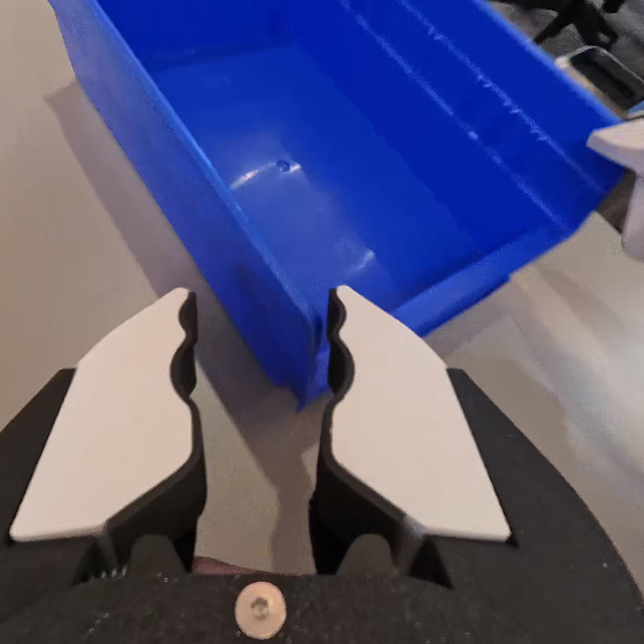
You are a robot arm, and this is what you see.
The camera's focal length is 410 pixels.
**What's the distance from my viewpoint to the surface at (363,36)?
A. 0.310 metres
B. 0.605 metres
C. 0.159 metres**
A

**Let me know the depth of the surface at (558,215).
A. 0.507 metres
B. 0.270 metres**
B

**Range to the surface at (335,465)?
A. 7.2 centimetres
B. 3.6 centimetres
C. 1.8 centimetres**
A

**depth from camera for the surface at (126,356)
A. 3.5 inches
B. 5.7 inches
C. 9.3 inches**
A

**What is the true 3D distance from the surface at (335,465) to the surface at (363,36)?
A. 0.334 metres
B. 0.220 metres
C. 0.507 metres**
A

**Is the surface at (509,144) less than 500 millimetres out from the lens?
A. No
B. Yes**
B

